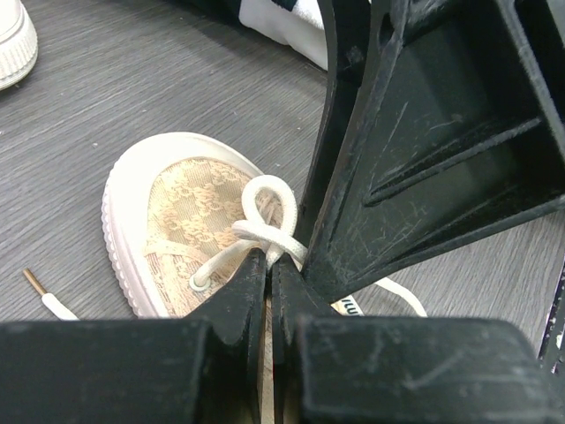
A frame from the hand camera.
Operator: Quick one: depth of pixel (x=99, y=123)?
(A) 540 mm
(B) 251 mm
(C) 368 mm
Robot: (B) 251 mm
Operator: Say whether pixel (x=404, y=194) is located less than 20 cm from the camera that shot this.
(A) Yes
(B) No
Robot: (A) Yes
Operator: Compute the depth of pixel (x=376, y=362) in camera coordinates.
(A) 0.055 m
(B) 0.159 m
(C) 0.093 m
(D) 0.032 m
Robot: (D) 0.032 m
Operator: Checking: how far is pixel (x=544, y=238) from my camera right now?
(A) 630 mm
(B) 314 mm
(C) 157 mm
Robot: (B) 314 mm
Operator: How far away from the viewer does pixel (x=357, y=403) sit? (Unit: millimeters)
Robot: 30 mm
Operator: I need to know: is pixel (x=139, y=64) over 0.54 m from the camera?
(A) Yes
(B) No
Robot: (B) No
